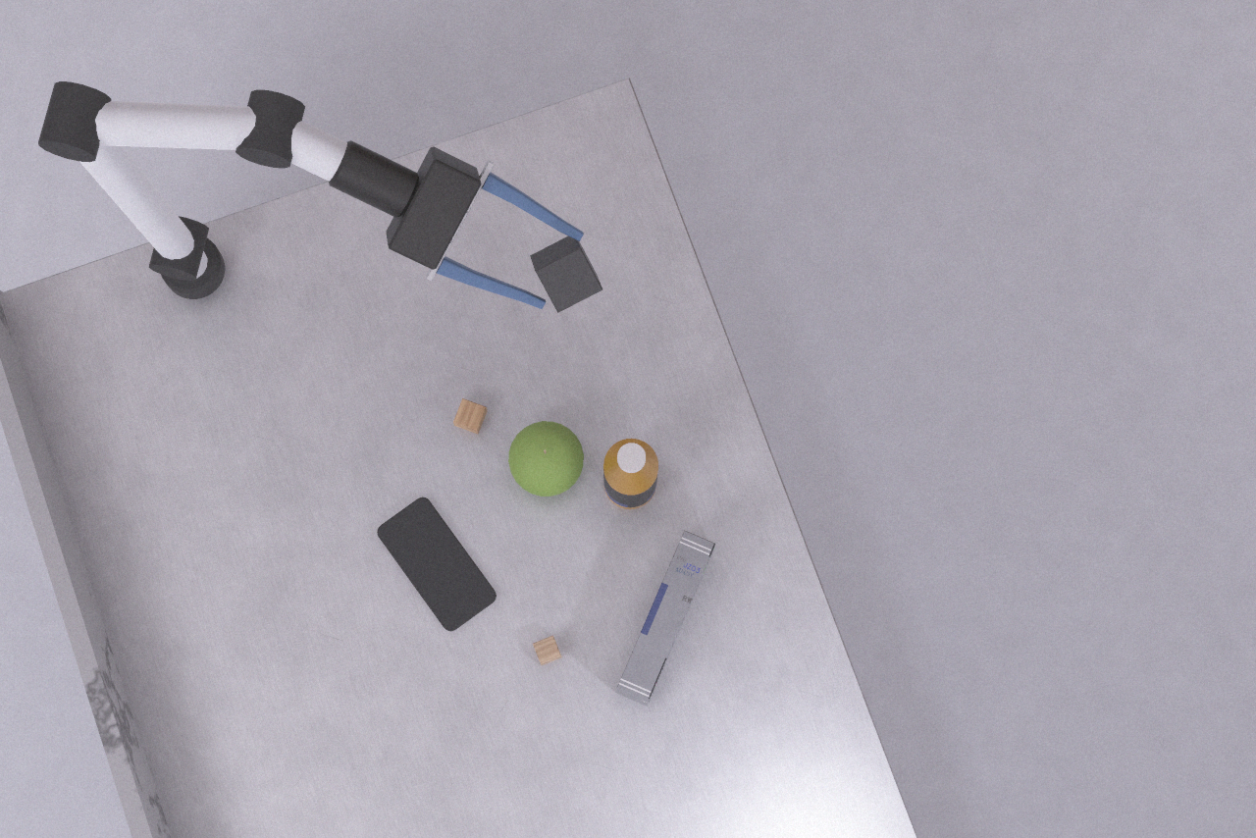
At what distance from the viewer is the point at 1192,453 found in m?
3.395

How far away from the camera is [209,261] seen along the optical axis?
2569mm

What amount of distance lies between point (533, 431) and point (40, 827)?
3.998 feet

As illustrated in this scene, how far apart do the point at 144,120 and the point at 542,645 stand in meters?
0.750

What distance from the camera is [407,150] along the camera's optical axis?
3.476 m

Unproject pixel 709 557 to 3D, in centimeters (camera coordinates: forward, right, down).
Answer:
(248.3, 8.9, 15.2)

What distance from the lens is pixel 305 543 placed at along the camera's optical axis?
8.346ft

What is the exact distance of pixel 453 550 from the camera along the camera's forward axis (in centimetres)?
253.5

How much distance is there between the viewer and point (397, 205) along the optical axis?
2.167 meters

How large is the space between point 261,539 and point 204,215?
103.8cm

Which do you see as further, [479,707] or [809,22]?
[809,22]

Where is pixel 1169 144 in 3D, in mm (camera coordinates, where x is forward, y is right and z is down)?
(3486, 829, -420)

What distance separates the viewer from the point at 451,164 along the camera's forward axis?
2.168 m

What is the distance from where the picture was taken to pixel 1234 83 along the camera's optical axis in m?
3.506

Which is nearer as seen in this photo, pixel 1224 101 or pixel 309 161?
pixel 309 161

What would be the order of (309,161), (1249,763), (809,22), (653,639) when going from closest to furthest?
(309,161)
(653,639)
(1249,763)
(809,22)

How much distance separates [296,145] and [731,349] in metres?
0.650
